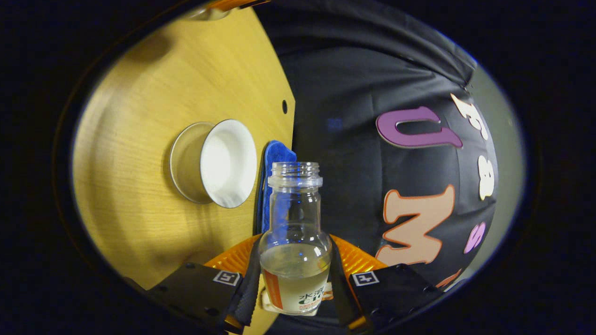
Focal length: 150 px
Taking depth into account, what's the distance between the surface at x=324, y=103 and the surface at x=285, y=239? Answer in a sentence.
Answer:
As the crow flies, the surface at x=324, y=103 to the surface at x=285, y=239 is 60.4cm.
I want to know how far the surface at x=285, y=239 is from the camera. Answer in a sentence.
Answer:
Relative to the camera, the surface at x=285, y=239 sits at a depth of 9.8cm.
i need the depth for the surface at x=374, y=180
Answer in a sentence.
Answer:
The surface at x=374, y=180 has a depth from the camera of 44.4cm.
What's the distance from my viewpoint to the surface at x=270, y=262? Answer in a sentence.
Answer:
The distance between the lens and the surface at x=270, y=262 is 9.0cm.
